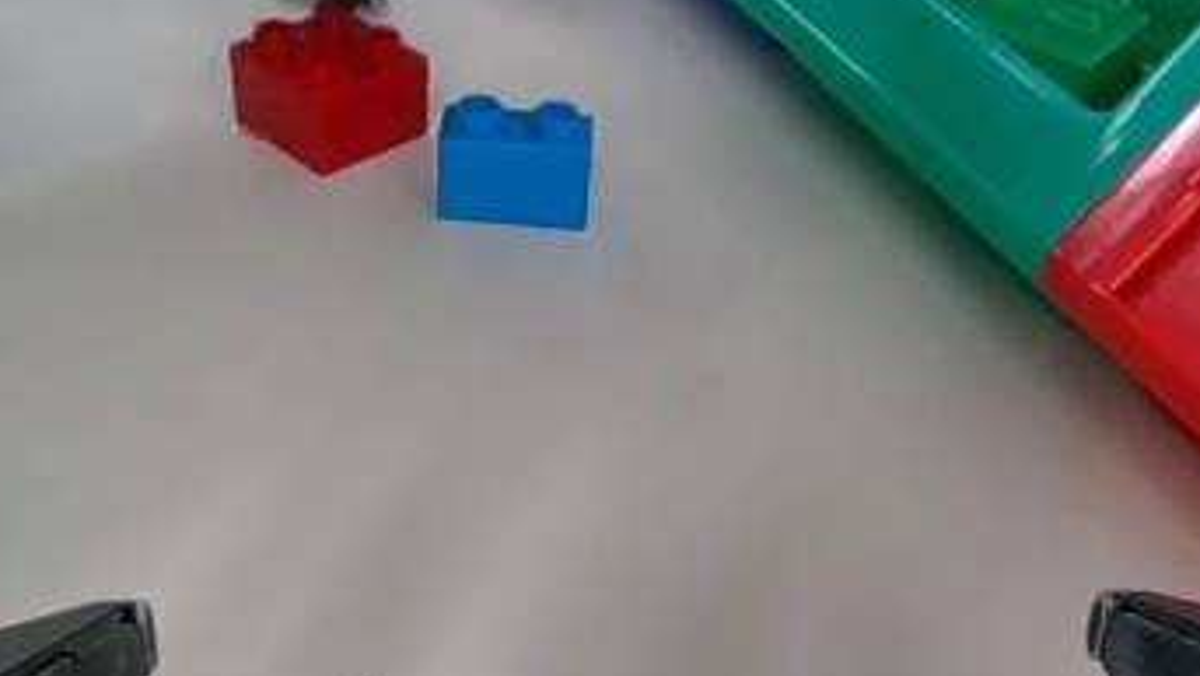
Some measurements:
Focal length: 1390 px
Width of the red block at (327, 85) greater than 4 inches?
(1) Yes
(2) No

2

